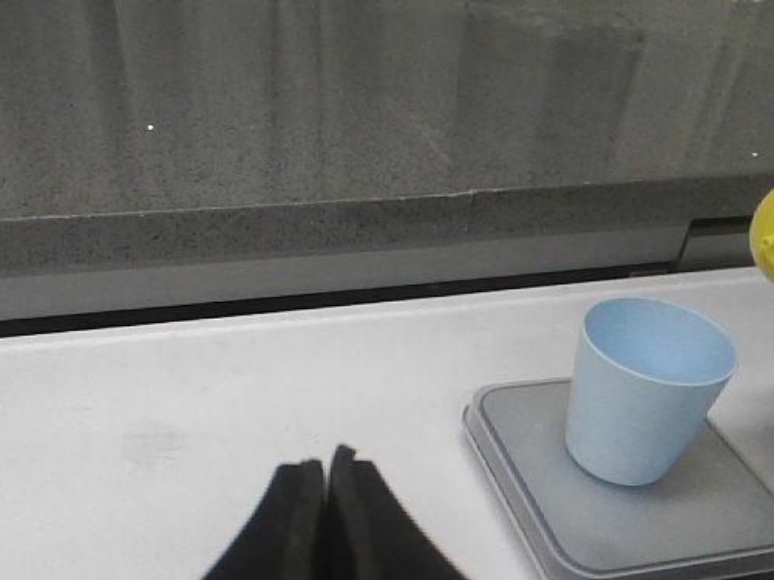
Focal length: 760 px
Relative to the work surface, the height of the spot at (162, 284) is 2.9 centimeters.
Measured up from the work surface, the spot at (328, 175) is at 9.8 centimeters.
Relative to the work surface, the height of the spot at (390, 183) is 9.7 centimeters.
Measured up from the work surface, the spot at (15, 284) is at 4.0 centimeters.
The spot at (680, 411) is 9.8 centimeters above the work surface.
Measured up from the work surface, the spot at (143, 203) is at 9.8 centimeters.
